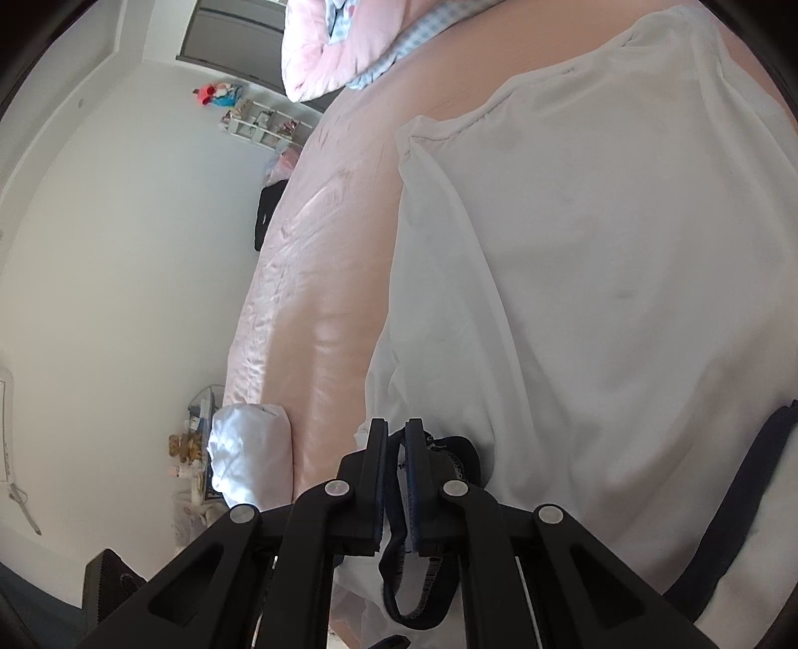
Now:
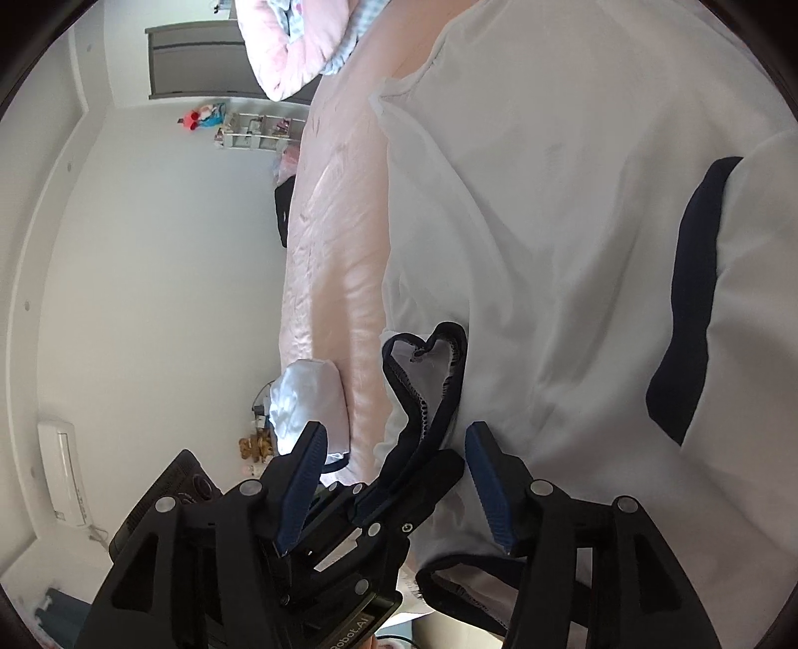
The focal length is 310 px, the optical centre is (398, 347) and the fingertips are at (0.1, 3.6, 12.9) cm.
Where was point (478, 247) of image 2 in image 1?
[503, 380]
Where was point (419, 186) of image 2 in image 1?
[438, 262]
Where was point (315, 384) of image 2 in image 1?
[264, 438]
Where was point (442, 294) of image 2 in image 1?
[447, 417]
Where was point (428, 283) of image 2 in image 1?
[431, 395]
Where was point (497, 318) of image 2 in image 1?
[511, 474]
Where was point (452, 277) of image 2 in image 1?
[463, 402]
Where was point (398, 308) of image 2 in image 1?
[385, 407]
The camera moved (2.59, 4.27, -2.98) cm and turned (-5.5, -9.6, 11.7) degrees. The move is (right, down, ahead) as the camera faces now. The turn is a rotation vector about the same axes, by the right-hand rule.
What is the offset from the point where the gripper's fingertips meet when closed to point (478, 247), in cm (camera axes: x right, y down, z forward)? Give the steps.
In image 1: (503, 380)
Lens distortion: small
Corrected for the turn = (503, 380) rotated by (5.5, 9.6, -11.7) degrees = (566, 323)
Disparity in x = 566 - 478 = 88 px
Pixels from centre = 566 - 398 = 168 px
Depth = (focal length * move right - pixels from centre * move ahead) / disparity = (310 * 2.59 - 168 * (-2.98)) / 88 = (802.9 - (-500.64)) / 88 = 1303.54 / 88 = 14.8 cm
Right of the camera: about 4.1 cm
Down from the camera: about -5.1 cm
Offset = (right, down, depth) - fingertips = (4.1, -5.1, 14.8) - (0.1, 3.6, 12.9) = (4.0, -8.7, 1.9) cm
Between the fingers? no
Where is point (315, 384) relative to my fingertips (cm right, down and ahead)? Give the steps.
In image 1: (264, 438)
Lens distortion: too large to triangulate
Depth: about 34.5 cm
Right of the camera: about -9.5 cm
Down from the camera: about 4.2 cm
Offset = (right, down, depth) - fingertips = (-9.5, 4.2, 34.5) - (0.1, 3.6, 12.9) = (-9.6, 0.6, 21.6) cm
Between the fingers? no
